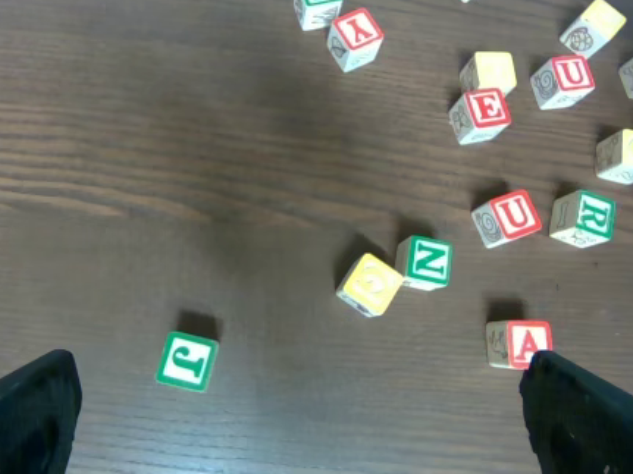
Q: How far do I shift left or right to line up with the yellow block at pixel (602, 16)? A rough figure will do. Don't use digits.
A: right two hundred forty-eight millimetres
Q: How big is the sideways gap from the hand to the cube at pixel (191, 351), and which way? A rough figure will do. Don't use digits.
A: left sixty-three millimetres
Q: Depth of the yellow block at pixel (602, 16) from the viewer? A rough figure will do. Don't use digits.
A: three hundred eighty-four millimetres
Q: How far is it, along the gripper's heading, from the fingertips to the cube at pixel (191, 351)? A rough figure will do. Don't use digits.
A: one hundred forty-nine millimetres
